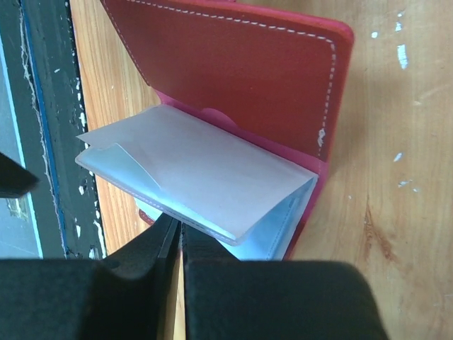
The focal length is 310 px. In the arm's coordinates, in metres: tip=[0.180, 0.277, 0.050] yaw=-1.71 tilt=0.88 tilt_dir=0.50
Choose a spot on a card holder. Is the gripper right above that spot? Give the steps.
Card holder: pixel (188, 168)
Where the gripper would land: (218, 192)
Gap right in the image ≈ 0.013 m, after correcting for the viewing angle (in raw pixels, the point is left of the landing spot)
Gap up in the image ≈ 0.023 m
Image right, in the arm's axes = (cos(yaw), sin(yaw)) = (cos(-1.71), sin(-1.71)) = (-0.139, -0.990)
Image up, in the arm's axes = (-sin(yaw), cos(yaw)) = (0.990, -0.139)
Move = gap right · image right + gap up · image up = 0.013 · (-0.139, -0.990) + 0.023 · (0.990, -0.139) = (0.021, -0.016) m
New position = tip + move = (0.180, 0.277) + (0.021, -0.016) = (0.201, 0.261) m
Length of the move = √(0.021² + (-0.016)²) = 0.026 m
Lined up (within 0.02 m)? 0.026 ≥ 0.02, so no
